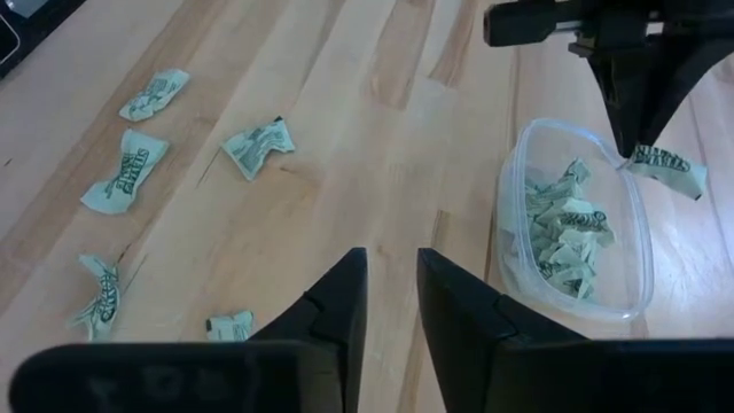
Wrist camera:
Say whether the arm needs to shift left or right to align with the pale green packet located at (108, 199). left
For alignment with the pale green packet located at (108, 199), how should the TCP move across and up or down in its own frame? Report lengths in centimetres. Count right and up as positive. (-16.8, -2.2)
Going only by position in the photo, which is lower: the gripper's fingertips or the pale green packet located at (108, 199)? the gripper's fingertips
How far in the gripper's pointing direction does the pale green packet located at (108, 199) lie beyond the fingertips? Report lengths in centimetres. 11.8
